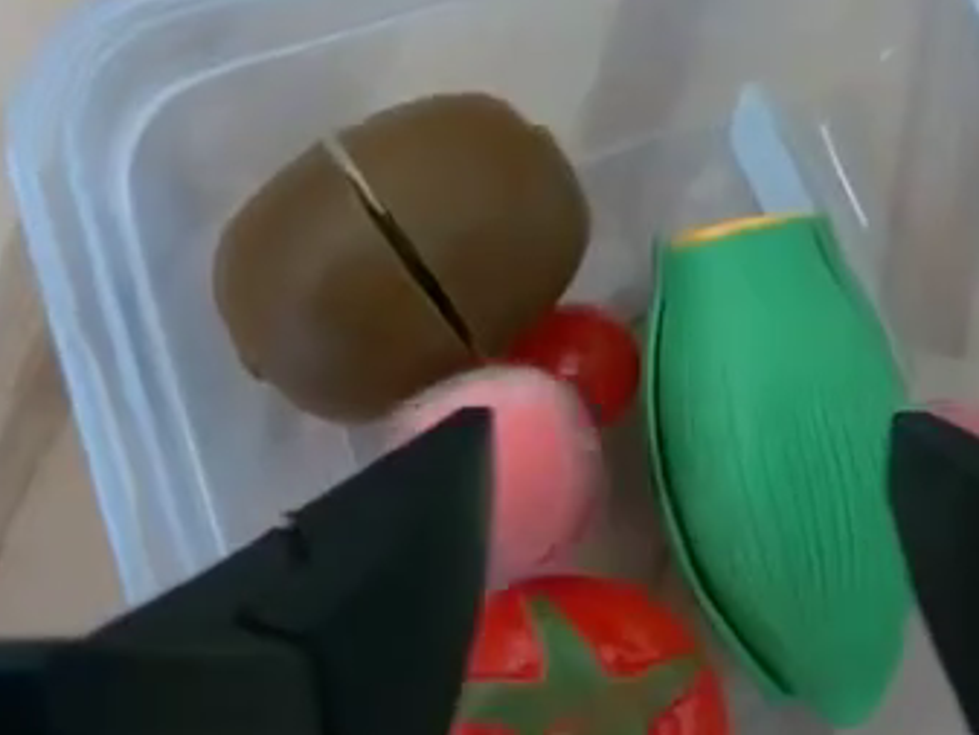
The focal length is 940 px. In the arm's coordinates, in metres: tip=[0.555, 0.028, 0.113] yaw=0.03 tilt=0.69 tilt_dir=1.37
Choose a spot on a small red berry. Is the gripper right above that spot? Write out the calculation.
Small red berry: pixel (588, 358)
Going straight down, the gripper lands at: (588, 514)
Offset right in the image ≈ -0.004 m
Offset up in the image ≈ 0.025 m
Image right, in the arm's axes = (cos(yaw), sin(yaw)) = (cos(0.03), sin(0.03)) = (1.000, 0.030)
Image up, in the arm's axes = (-sin(yaw), cos(yaw)) = (-0.030, 1.000)
Move = offset right · image right + offset up · image up = -0.004 · (1.000, 0.030) + 0.025 · (-0.030, 1.000) = (-0.005, 0.025) m
Target = tip + move = (0.555, 0.028) + (-0.005, 0.025) = (0.550, 0.053) m
Length of the move = √((-0.005)² + 0.025²) = 0.025 m
Lined up (within 0.02 m)? 0.025 ≥ 0.02, so no
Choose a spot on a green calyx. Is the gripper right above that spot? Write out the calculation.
Green calyx: pixel (576, 684)
Going straight down, the gripper lands at: (588, 514)
Offset right in the image ≈ -0.008 m
Offset up in the image ≈ -0.028 m
Image right, in the arm's axes = (cos(yaw), sin(yaw)) = (cos(0.03), sin(0.03)) = (1.000, 0.030)
Image up, in the arm's axes = (-sin(yaw), cos(yaw)) = (-0.030, 1.000)
Move = offset right · image right + offset up · image up = -0.008 · (1.000, 0.030) + (-0.028) · (-0.030, 1.000) = (-0.007, -0.028) m
Target = tip + move = (0.555, 0.028) + (-0.007, -0.028) = (0.548, 0.000) m
Length of the move = √((-0.007)² + (-0.028)²) = 0.029 m
Lined up (within 0.02 m)? 0.029 ≥ 0.02, so no
